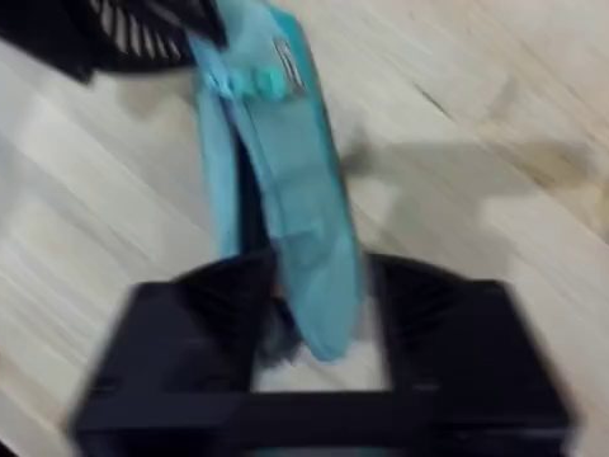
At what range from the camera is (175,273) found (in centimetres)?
37.1

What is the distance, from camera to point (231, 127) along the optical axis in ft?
0.82

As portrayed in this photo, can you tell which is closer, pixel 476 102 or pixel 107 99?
pixel 476 102

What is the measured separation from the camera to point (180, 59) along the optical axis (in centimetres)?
24.3

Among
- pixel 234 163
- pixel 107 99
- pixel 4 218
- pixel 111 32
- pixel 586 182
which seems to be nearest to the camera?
pixel 111 32

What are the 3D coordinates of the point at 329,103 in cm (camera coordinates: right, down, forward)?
(1.8, -9.1, 33.4)

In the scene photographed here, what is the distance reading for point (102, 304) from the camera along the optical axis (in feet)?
1.26

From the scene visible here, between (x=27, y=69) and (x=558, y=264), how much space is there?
42.4 cm

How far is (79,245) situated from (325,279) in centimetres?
22.0

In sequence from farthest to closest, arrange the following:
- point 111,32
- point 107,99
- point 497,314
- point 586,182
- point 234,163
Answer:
point 107,99 → point 586,182 → point 234,163 → point 111,32 → point 497,314

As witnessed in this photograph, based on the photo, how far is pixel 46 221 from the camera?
380 millimetres

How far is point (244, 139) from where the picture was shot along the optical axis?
0.804 ft

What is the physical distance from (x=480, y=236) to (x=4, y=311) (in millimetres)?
391

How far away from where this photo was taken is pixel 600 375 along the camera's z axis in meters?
0.33

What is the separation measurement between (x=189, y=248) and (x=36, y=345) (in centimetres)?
16.3

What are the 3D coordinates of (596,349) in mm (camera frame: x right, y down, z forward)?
(211, 88, 331)

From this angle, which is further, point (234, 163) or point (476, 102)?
point (476, 102)

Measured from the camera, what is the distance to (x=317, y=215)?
0.914 feet

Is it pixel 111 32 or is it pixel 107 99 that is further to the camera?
pixel 107 99

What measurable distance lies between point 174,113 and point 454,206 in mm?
219

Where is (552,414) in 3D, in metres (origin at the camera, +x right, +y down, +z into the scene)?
(0.054, 0.041, 0.100)

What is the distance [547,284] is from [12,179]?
42.1cm

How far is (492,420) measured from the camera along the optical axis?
10.1 cm
